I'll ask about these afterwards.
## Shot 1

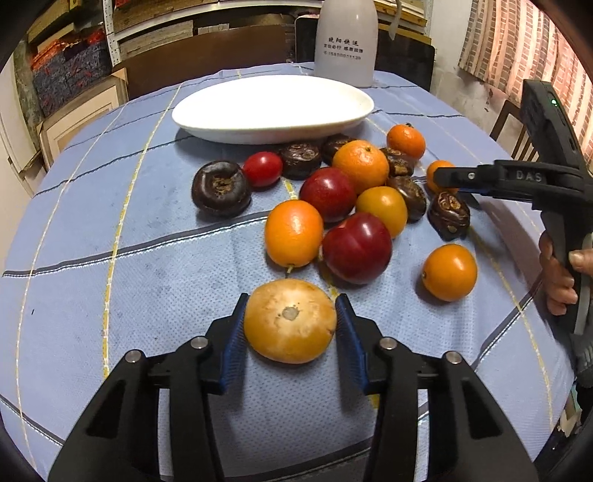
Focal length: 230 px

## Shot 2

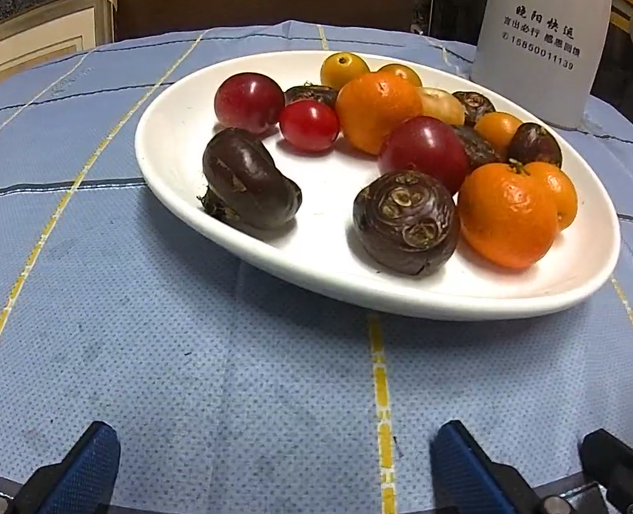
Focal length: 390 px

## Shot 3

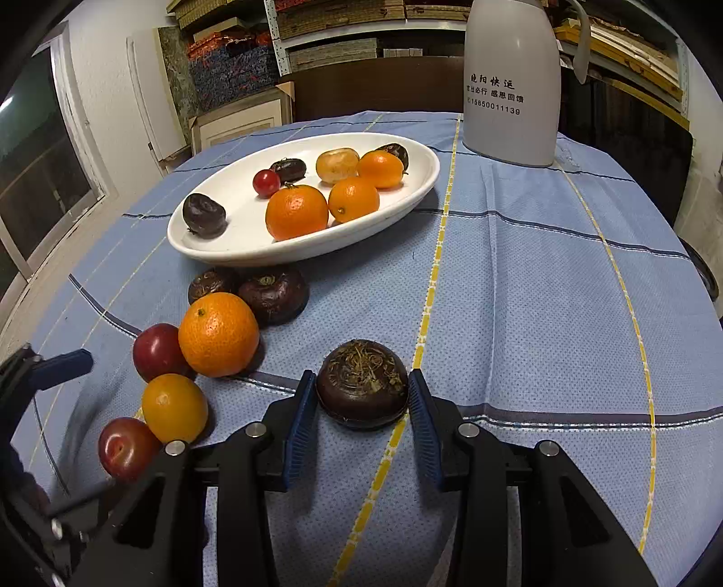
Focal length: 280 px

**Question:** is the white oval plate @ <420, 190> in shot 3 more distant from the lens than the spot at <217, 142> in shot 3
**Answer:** No.

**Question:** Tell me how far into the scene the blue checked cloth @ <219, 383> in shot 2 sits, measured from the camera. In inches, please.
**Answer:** 4.6 inches.

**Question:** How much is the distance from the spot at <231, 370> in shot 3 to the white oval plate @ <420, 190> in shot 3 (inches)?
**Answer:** 6.2 inches.

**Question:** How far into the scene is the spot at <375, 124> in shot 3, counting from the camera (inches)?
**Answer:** 17.0 inches.

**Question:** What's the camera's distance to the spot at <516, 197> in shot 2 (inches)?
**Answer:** 5.3 inches.

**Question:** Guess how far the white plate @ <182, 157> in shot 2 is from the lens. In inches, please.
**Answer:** 7.0 inches.

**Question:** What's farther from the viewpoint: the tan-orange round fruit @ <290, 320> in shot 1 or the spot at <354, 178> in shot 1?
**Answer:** The spot at <354, 178> in shot 1.

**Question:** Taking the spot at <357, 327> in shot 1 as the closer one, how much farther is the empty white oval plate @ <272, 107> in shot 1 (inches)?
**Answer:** 7.7 inches.

